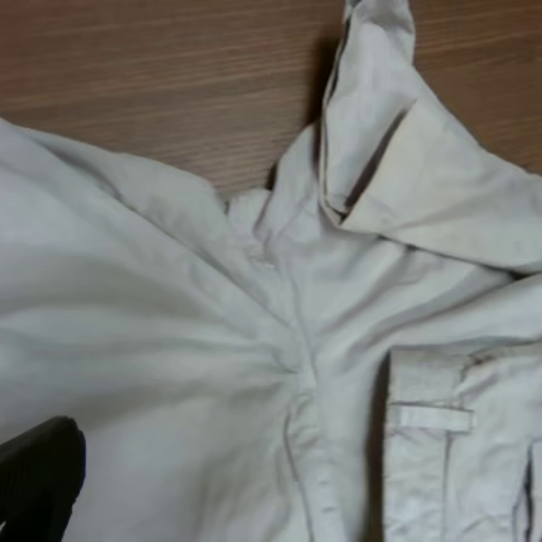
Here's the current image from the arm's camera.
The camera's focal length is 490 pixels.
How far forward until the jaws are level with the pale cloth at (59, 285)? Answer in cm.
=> Approx. 16.9 cm.
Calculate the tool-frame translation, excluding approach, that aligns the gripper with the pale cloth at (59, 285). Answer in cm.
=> It's 14.6 cm to the left and 5.3 cm down.
